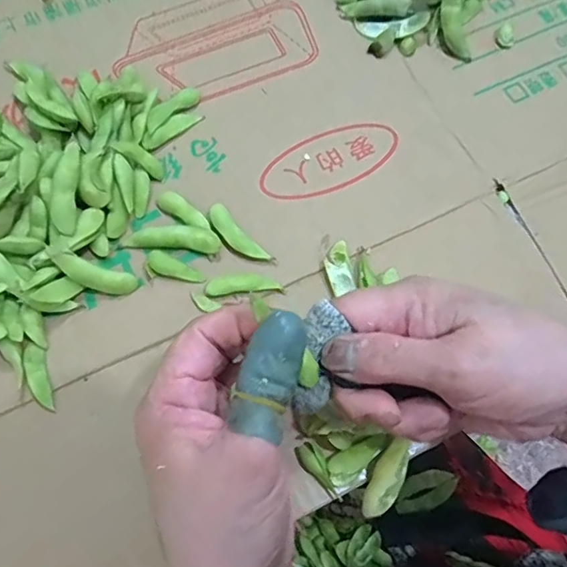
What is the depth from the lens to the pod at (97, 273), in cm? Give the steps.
Edge pixels: (45, 251), (138, 285)
Physical size across the line of sight ≈ 5.6 cm
Apparent size = √((138 - 45)² + (285 - 251)²) = 99 px
Focal length ≈ 520 px
Depth = focal length · physical size / apparent size = 520 · 5.6 / 99 = 29.4 cm
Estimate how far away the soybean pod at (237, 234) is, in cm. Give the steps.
Edge pixels: (213, 204), (266, 261)
Physical size across the line of sight ≈ 4.7 cm
Apparent size = √((266 - 213)² + (261 - 204)²) = 78 px
Depth = focal length · physical size / apparent size = 520 · 4.7 / 78 = 31.3 cm
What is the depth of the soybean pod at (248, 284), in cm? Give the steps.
Edge pixels: (204, 292), (280, 284)
Physical size across the line of sight ≈ 4.5 cm
Apparent size = √((280 - 204)² + (292 - 284)²) = 76 px
Depth = focal length · physical size / apparent size = 520 · 4.5 / 76 = 30.8 cm
